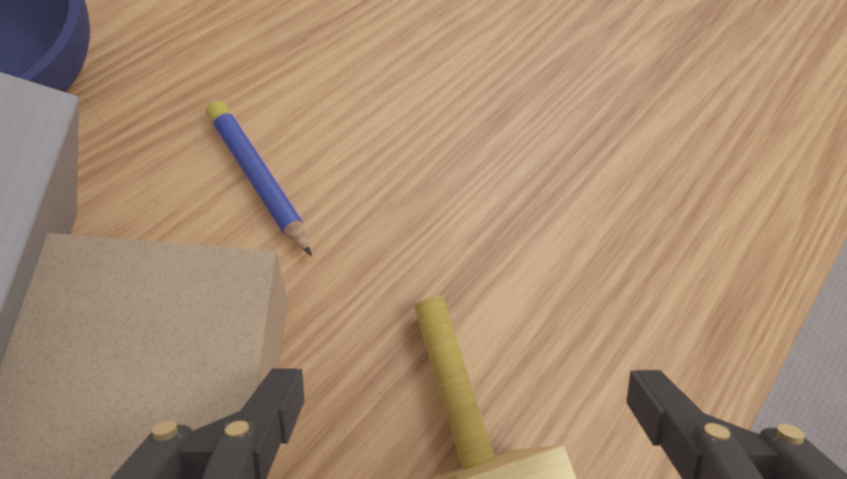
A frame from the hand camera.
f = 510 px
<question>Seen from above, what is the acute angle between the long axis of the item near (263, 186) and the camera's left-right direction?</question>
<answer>55°</answer>
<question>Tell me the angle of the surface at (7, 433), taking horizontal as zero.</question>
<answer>0°</answer>
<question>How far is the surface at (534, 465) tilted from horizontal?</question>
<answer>0°</answer>
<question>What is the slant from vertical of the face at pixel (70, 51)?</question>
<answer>3°</answer>
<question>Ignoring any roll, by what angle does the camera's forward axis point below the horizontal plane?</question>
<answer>64°</answer>
